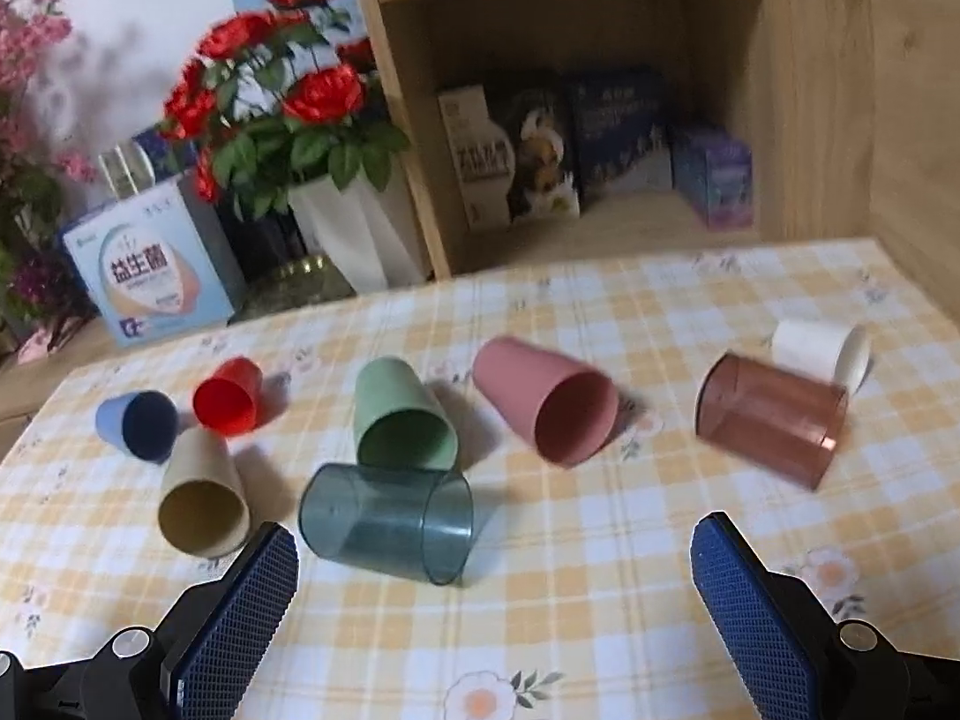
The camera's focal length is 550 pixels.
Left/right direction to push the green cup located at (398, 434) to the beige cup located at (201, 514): left.
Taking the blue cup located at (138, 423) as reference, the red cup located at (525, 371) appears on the right side in the photo.
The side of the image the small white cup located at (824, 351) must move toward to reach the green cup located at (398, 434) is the left.
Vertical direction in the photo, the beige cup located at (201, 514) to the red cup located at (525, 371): up.
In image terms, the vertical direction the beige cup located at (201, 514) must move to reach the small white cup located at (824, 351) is up.
